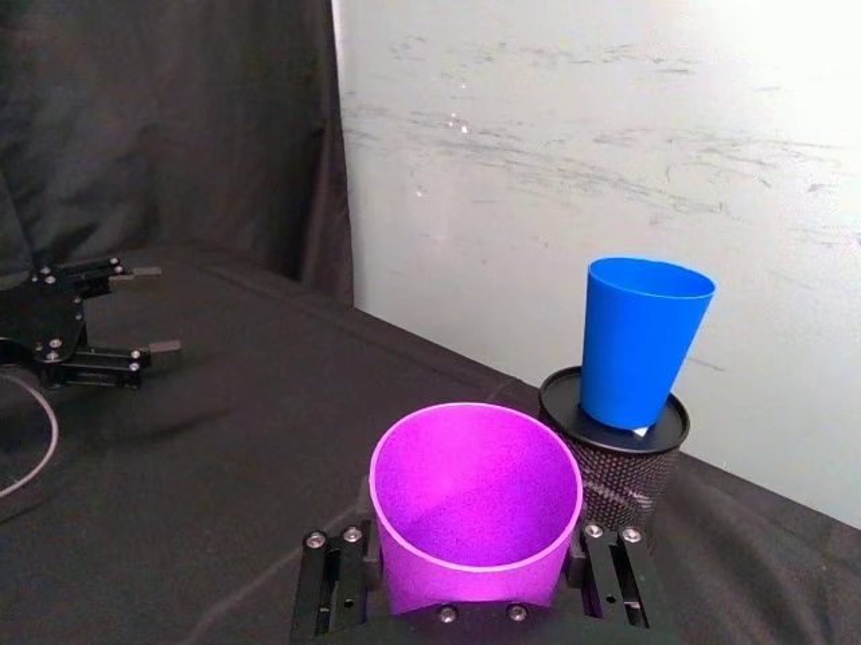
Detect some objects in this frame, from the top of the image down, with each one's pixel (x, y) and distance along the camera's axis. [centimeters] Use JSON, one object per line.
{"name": "blue cup", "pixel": [643, 316], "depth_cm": 25.1}
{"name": "black mesh pen holder", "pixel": [626, 475], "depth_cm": 27.6}

